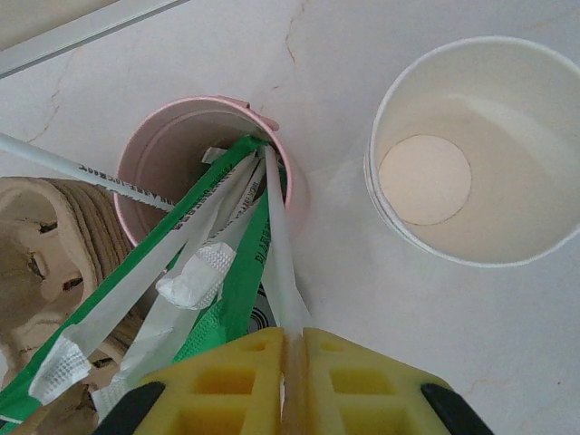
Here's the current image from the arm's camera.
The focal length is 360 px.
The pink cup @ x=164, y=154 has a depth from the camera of twenty-two centimetres.
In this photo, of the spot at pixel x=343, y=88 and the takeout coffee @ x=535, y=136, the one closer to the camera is the takeout coffee @ x=535, y=136.
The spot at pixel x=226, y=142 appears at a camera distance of twenty-five centimetres.
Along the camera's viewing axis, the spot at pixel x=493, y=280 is twenty-seven centimetres out.
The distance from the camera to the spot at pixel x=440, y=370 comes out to twenty-seven centimetres.
